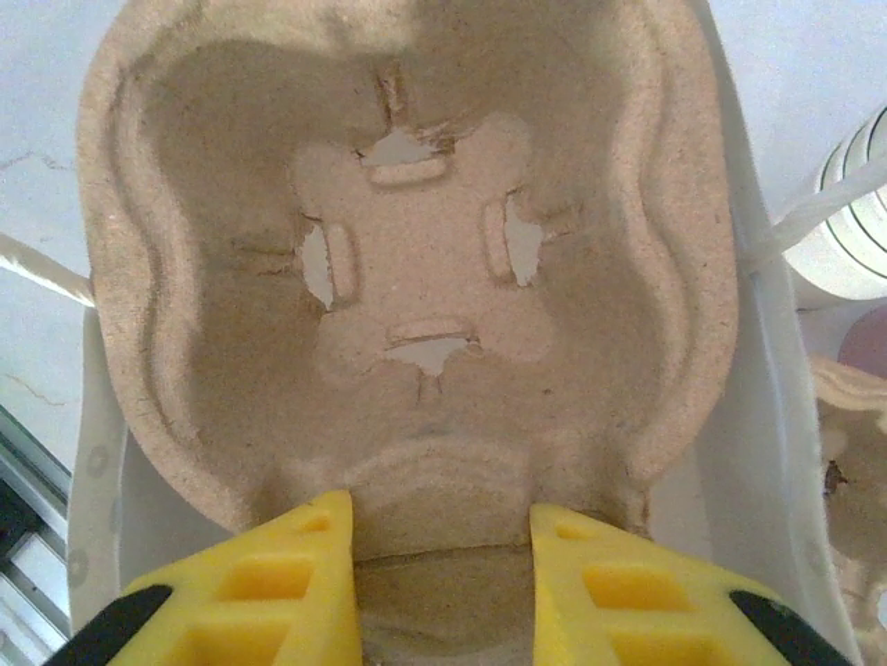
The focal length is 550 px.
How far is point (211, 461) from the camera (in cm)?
9.1
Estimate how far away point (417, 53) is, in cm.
10.0
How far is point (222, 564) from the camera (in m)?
0.069
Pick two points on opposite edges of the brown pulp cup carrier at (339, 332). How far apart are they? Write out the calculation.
Physical size ≈ 10.1 cm
Edge pixels: (104, 332), (736, 332)
Size in the image = 736 − 104 = 632 px
